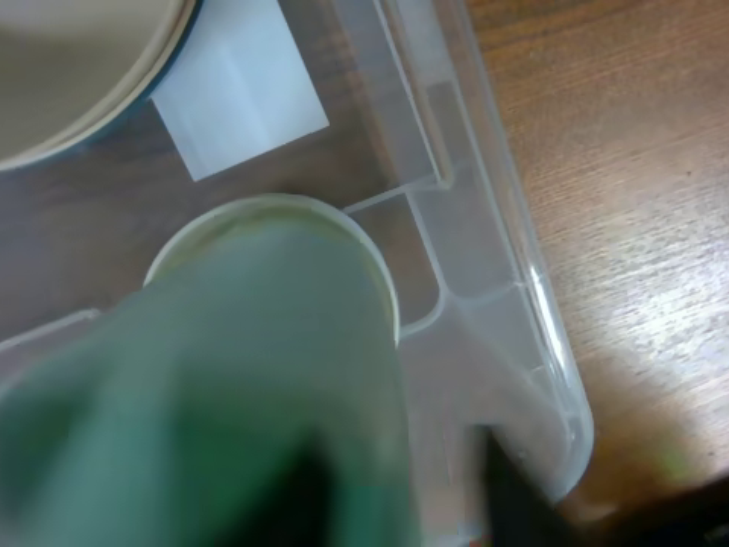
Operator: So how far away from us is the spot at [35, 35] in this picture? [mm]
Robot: around 234 mm
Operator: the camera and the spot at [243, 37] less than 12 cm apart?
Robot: no
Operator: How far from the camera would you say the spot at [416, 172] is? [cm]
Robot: around 25.5 cm
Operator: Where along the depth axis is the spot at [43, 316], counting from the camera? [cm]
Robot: around 27.1 cm
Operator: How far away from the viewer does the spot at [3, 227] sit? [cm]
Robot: around 25.9 cm
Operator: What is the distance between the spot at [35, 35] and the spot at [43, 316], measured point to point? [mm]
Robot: around 136 mm
